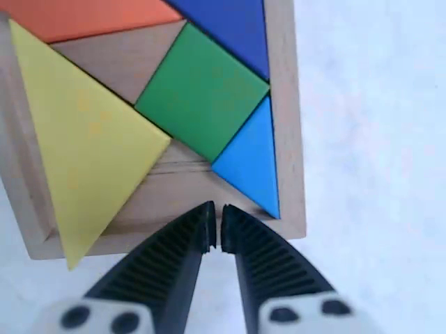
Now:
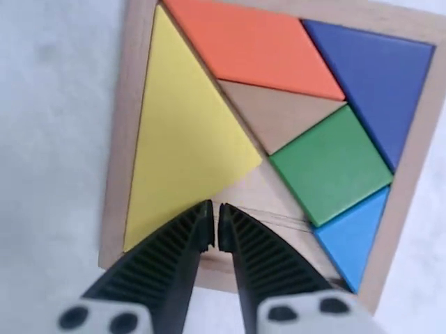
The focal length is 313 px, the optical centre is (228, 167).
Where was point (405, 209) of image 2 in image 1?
[296, 114]
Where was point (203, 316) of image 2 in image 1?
hidden
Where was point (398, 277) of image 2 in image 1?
[325, 187]
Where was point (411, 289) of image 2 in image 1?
[343, 194]
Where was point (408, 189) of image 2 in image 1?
[292, 91]
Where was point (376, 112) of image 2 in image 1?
[221, 19]
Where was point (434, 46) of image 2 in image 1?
out of view
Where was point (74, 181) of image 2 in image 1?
out of view
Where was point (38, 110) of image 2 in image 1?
out of view
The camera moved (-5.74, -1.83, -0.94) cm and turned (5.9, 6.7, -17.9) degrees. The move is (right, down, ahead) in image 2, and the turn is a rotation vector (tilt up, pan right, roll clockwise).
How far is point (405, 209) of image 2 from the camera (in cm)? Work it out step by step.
Match in image 1: (296, 114)
Lens distortion: small
With the camera's turn undone = (296, 114) rotated by (-5.9, -6.7, 17.9) degrees = (266, 164)
Disparity in x = 266 - 405 = -139 px
Pixels from centre = 266 - 228 = 38 px
Depth = (focal length * move right - pixels from centre * move ahead) / disparity = (313 * (-5.74) - 38 * (-0.94)) / (-139) = (-1796.62 - (-35.72)) / (-139) = -1760.9 / (-139) = 12.7 cm
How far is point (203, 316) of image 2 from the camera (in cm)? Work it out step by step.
Match in image 1: hidden, so can't triangulate
Depth: about 14.7 cm
